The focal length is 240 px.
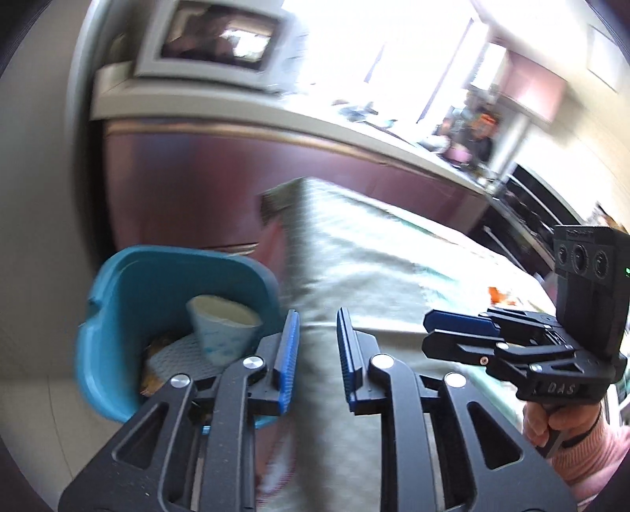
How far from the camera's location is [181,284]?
0.816 ft

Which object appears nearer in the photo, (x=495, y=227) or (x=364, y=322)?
(x=364, y=322)

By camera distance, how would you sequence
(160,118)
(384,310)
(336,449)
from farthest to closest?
(160,118), (384,310), (336,449)

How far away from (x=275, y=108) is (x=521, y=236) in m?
1.88

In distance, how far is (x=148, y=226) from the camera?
41.8cm

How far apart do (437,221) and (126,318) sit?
59.11 inches

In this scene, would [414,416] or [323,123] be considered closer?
[414,416]

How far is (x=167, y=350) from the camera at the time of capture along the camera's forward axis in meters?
0.26

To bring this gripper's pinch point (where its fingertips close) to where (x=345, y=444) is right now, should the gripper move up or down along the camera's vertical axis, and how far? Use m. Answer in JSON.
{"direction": "down", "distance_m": 0.079}

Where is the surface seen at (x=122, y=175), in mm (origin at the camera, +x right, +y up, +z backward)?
(-349, 141, -312)

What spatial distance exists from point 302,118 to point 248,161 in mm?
142

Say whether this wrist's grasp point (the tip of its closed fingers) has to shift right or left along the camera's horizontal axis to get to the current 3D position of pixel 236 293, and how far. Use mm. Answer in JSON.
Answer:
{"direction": "left", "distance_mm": 97}

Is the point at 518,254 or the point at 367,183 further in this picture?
the point at 518,254

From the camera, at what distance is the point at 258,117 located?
389mm

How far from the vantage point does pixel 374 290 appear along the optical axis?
0.757ft

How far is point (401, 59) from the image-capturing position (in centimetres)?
111.7

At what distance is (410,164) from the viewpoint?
76.4cm

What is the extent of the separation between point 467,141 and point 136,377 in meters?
2.54

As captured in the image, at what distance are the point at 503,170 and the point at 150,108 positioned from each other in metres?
2.52

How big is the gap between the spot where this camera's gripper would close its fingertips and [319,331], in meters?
0.05

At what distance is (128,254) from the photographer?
195 millimetres

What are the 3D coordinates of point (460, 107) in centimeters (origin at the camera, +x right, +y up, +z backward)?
(109.9, 112.9, -137.0)

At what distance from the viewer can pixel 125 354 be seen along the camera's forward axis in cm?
18.9

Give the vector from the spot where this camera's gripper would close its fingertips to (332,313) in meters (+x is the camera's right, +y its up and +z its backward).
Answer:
(0.012, -0.012, -0.057)

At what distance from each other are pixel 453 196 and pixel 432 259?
3.679 ft

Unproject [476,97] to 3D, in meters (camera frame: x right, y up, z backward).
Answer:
(1.408, 1.390, -1.455)

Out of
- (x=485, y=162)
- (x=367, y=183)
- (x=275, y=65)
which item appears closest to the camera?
(x=275, y=65)
